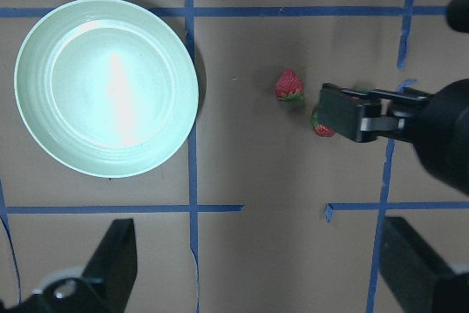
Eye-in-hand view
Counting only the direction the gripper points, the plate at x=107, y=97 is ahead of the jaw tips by 30.8 cm.
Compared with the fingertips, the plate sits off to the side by 15.5 cm left.
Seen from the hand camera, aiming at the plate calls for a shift up.
